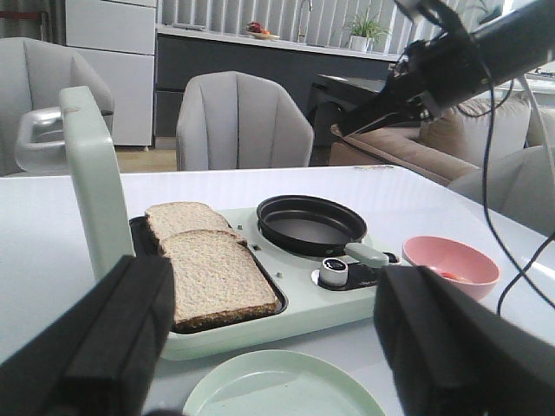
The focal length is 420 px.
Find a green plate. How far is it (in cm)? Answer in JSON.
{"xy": [272, 381], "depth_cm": 42.8}
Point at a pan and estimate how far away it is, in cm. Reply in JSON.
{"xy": [307, 225], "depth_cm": 66.0}
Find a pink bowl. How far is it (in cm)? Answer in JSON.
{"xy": [449, 257], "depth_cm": 67.1}
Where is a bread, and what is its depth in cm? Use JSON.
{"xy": [222, 289], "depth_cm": 44.4}
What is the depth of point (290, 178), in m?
1.02
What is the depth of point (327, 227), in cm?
66.4
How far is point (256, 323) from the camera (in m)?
0.43
